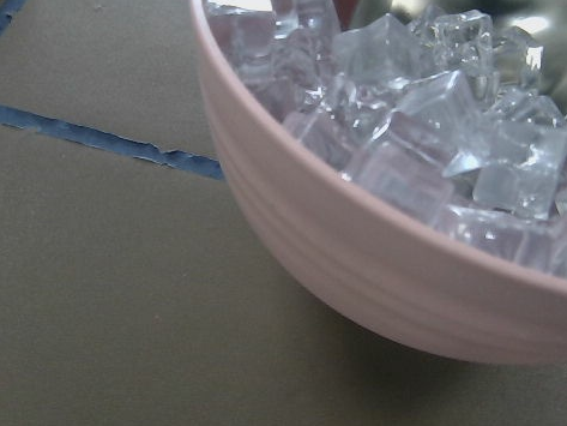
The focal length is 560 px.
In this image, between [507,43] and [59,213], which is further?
[59,213]

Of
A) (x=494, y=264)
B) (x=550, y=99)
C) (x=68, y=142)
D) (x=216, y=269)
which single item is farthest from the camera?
(x=68, y=142)

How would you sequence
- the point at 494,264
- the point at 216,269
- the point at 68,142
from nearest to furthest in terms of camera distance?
1. the point at 494,264
2. the point at 216,269
3. the point at 68,142

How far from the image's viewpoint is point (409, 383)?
22.2cm

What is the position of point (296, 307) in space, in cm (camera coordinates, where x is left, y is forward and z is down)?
(-0.6, 23.2, 3.9)

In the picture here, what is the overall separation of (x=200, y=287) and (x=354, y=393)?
74 millimetres

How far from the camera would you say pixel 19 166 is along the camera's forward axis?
250 mm

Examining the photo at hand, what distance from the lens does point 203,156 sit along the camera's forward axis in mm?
262

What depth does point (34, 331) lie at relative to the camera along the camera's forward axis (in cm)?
21.7

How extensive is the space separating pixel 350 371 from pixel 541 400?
0.079 m

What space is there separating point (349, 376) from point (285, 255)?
0.085 metres

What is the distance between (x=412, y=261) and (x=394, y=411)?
0.381ft

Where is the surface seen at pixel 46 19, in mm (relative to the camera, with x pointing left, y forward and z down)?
(123, 291, -100)

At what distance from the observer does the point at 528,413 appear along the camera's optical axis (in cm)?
22.1

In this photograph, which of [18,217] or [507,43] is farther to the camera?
[18,217]

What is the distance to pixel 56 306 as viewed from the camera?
0.731ft

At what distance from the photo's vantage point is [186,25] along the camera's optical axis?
30.0 centimetres

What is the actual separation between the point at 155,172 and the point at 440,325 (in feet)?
0.526

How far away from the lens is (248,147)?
138 mm

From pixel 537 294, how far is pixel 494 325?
0.017 metres

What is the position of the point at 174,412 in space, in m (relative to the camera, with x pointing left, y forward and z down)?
(0.040, 0.209, 0.073)

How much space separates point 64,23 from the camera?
29.2 centimetres

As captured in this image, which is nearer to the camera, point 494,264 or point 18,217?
point 494,264
